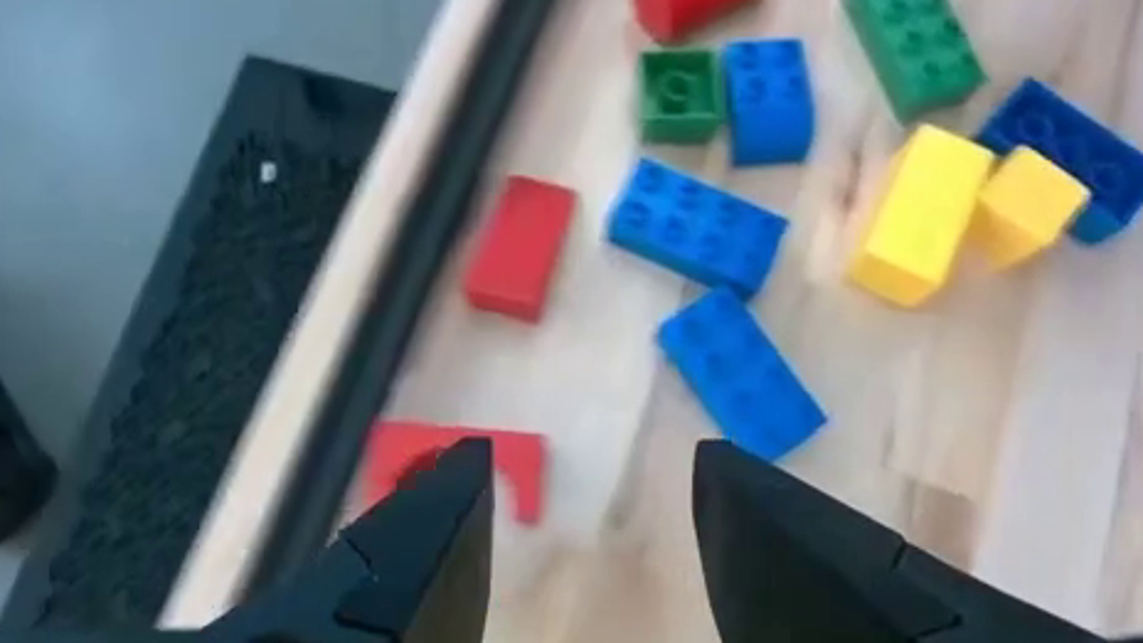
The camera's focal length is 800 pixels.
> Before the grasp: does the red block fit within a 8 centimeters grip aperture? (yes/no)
yes
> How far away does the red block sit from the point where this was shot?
31.1 centimeters
